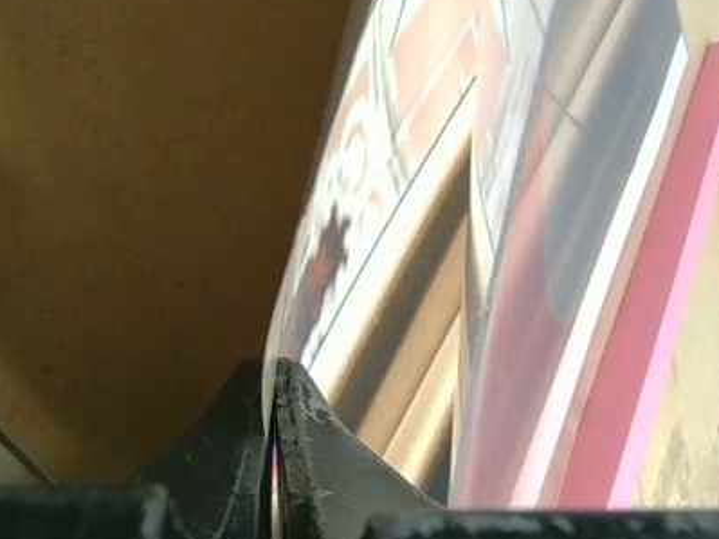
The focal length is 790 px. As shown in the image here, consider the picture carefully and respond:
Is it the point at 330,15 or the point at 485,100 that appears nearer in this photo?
the point at 330,15

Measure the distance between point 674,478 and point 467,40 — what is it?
30.8 cm

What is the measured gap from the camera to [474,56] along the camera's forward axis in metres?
0.234

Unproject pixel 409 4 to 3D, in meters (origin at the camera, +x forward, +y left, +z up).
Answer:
(0.199, -0.012, 0.068)

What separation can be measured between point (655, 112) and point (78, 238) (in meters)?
0.347

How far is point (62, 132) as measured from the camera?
127 mm

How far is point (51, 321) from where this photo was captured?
0.126m

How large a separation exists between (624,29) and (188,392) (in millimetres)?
289

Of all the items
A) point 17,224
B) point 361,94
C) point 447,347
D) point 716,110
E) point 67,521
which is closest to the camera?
point 67,521

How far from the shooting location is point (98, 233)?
13.3cm

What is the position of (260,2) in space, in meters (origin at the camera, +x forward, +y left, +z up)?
(0.166, 0.022, 0.058)

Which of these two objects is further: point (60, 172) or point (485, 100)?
point (485, 100)

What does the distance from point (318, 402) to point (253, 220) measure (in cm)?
5.7

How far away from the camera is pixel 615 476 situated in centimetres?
30.5

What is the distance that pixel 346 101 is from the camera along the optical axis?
7.08 inches

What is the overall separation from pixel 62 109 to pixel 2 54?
0.043ft

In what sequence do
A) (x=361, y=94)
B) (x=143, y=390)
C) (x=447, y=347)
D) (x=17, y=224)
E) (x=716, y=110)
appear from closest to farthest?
(x=17, y=224) < (x=143, y=390) < (x=361, y=94) < (x=447, y=347) < (x=716, y=110)

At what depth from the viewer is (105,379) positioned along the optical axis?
13.5 cm

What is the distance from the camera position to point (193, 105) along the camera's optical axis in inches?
5.92

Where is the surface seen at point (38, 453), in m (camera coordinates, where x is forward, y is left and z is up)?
(0.125, 0.053, -0.030)

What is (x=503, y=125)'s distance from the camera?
0.253m

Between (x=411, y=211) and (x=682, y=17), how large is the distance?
13.51 inches
